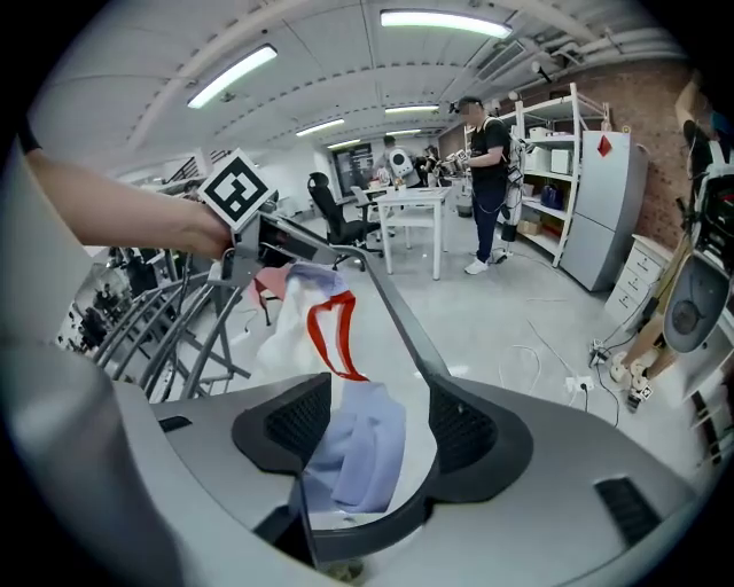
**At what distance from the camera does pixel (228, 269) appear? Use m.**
about 0.183 m

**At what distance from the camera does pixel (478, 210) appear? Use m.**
about 1.350 m

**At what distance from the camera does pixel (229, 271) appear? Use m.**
about 0.184 m

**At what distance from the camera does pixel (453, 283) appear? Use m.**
about 1.567 m

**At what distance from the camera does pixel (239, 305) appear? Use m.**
about 1.834 m

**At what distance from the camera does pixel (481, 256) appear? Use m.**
about 1.572 m

